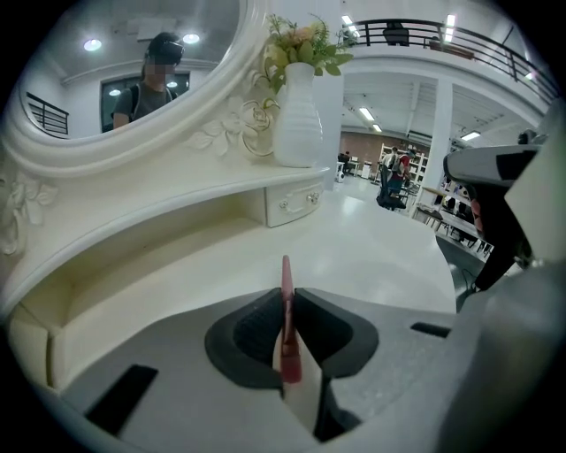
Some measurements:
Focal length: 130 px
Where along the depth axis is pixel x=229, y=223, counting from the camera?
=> 23.7cm.
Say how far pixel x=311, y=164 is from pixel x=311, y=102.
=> 12.3cm.
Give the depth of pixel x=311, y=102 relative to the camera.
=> 19.7cm.
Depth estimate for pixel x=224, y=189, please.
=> 13.9cm.
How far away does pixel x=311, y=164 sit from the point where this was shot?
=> 25.6cm.
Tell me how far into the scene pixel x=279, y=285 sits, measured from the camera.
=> 13.7cm.
